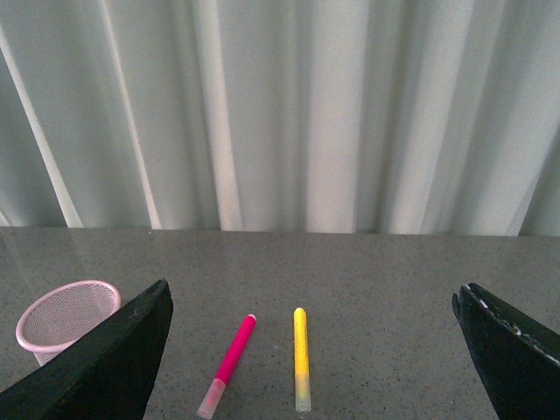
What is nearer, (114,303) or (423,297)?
(114,303)

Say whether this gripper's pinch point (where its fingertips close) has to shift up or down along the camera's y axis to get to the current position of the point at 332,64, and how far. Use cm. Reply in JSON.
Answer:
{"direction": "up", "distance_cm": 23.9}

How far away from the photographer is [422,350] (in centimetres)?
40.9

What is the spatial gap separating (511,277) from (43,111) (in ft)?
2.542

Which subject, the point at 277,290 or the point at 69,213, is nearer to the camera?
the point at 277,290

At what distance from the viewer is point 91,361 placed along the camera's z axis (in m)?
0.067

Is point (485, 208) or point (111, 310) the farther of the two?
point (485, 208)

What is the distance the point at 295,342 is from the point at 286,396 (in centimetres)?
6.6

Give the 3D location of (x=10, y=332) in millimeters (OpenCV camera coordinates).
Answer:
(-347, 153, 444)

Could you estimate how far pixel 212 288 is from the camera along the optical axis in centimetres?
51.4

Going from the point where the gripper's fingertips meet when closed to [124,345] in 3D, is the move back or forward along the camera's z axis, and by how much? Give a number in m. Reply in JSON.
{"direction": "back", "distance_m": 0.025}

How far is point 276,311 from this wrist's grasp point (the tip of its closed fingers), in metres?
0.386

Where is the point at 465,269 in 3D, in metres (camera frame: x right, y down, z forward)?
(0.294, 0.087, 0.551)

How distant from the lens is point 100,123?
0.589m

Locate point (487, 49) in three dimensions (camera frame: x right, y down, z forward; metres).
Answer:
(0.297, -0.236, 0.493)

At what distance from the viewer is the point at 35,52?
0.506 metres

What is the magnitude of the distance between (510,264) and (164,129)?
23.82 inches

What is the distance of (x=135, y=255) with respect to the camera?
59.0cm

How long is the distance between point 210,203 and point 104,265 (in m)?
0.207

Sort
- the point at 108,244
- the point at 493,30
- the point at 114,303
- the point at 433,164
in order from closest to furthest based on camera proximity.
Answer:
the point at 114,303, the point at 493,30, the point at 433,164, the point at 108,244

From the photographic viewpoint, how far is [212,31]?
47.9cm

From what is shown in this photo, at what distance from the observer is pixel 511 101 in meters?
0.528

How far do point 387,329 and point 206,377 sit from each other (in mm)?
226

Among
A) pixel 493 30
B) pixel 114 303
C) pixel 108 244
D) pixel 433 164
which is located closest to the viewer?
pixel 114 303

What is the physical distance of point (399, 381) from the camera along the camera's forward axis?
375mm

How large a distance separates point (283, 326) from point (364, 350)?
4.08 inches

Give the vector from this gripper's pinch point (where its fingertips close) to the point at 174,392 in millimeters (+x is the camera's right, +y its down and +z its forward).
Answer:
(-120, 167, 266)
